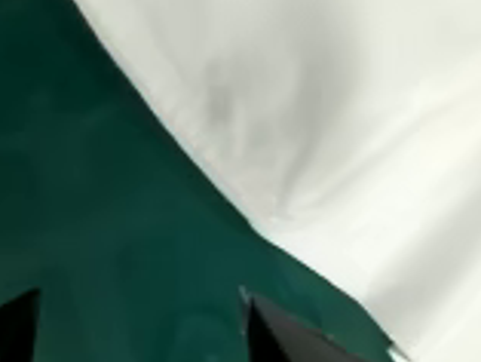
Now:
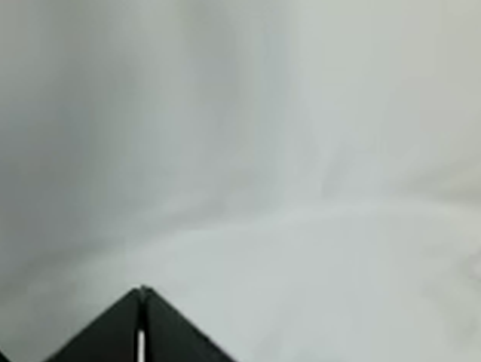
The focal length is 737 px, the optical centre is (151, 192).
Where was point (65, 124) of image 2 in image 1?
out of view
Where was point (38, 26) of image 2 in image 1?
out of view
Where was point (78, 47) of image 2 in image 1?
out of view
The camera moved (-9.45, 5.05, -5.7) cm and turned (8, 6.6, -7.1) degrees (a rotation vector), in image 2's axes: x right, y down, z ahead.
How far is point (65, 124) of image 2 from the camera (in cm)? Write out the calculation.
Match in image 1: out of view, so can't triangulate
Depth ≈ 23.8 cm
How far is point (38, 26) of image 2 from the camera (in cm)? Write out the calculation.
Match in image 1: out of view, so can't triangulate
Depth ≈ 22.4 cm
